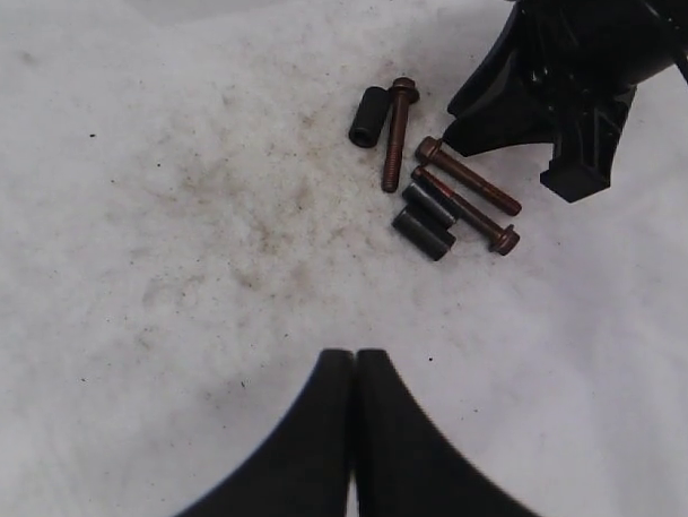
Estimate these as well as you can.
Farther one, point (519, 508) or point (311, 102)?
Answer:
point (311, 102)
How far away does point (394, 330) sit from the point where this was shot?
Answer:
298 mm
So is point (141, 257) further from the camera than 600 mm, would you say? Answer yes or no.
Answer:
no
